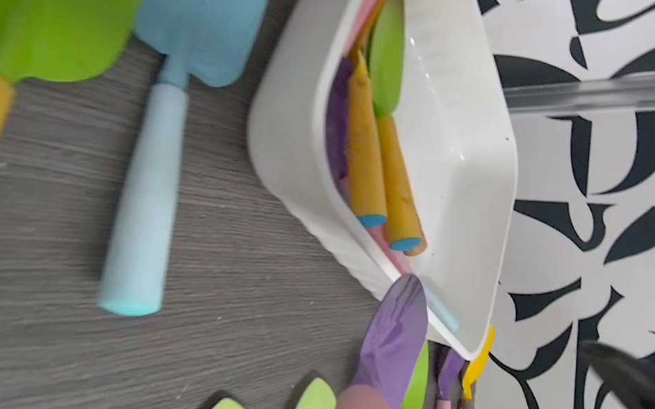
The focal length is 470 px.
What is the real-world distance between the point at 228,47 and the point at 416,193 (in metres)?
0.276

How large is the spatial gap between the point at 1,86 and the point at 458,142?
17.83 inches

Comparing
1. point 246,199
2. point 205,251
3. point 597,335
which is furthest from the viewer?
point 597,335

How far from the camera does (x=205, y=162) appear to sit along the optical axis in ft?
0.871

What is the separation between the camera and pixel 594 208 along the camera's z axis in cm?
68.1

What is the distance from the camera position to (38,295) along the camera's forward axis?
19.8 cm

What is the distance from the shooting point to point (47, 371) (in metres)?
0.201

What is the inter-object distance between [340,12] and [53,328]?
0.649 ft

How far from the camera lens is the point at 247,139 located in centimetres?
27.9

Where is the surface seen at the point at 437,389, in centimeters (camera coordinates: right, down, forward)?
(13.7, 21.2, 55.4)

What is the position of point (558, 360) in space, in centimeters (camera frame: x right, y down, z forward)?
(35.1, 22.2, 67.9)

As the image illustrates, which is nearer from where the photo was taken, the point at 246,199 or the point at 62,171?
the point at 62,171

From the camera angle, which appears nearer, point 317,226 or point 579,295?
point 317,226

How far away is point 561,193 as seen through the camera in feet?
2.338

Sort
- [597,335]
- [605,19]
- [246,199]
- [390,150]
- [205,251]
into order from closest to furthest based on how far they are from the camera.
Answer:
[205,251], [246,199], [390,150], [605,19], [597,335]

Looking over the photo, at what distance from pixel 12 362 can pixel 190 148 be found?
121mm

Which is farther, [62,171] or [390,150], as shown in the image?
[390,150]

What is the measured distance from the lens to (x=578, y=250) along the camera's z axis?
0.685 metres

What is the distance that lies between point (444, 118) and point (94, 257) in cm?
39.1

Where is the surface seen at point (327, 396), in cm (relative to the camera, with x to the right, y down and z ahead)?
(0.2, 14.2, 36.0)

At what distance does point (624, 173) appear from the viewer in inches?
26.19

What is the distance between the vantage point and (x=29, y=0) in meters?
0.185

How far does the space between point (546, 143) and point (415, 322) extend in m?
0.641
